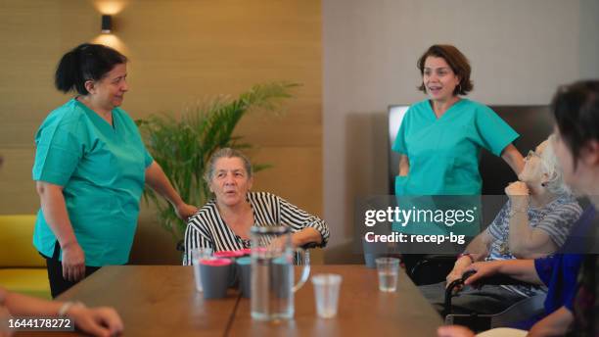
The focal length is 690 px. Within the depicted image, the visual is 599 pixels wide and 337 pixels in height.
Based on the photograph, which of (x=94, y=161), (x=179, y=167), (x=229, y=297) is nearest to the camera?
(x=229, y=297)

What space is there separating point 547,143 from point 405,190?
0.97m

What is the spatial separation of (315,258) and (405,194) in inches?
58.1

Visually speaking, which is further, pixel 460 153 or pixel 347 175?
pixel 347 175

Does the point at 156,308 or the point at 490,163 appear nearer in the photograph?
the point at 156,308

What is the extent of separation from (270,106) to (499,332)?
264cm

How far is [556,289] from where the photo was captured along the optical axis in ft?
6.64

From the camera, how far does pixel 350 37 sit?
4.84 metres

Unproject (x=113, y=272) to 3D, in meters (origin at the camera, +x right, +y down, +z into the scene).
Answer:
(-0.62, 0.35, 2.29)

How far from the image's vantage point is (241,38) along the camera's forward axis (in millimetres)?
4582

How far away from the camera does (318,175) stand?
15.3ft

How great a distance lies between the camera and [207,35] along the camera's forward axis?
4.57 m

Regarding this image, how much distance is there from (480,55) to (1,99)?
10.7 feet

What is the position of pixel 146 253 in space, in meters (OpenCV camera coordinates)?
(-1.03, 0.57, 4.62)

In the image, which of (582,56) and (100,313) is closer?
(100,313)

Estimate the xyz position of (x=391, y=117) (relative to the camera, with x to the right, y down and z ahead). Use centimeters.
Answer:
(61, -34, 459)

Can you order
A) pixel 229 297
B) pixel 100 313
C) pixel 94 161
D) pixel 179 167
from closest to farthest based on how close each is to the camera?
pixel 100 313 < pixel 229 297 < pixel 94 161 < pixel 179 167

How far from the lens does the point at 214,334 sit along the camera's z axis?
1.58 metres

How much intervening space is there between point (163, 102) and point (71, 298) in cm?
280

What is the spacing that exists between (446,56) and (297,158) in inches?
68.9

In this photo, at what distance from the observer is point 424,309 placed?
5.98ft

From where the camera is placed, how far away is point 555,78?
4.87 m

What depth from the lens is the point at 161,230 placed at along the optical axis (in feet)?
15.1
